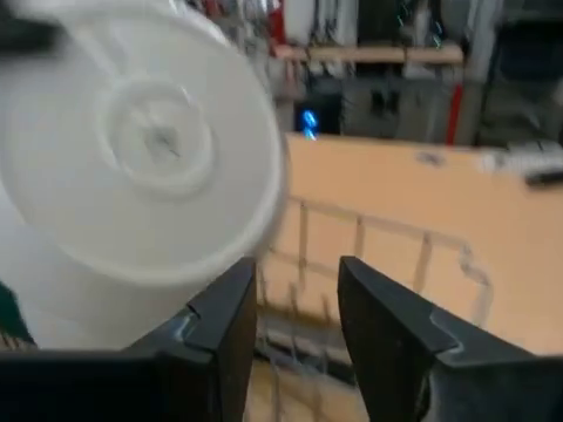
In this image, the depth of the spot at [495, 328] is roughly 477 mm.
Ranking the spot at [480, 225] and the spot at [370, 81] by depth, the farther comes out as the spot at [370, 81].
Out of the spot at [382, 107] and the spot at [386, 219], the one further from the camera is the spot at [382, 107].
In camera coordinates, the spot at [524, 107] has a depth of 3531 mm.
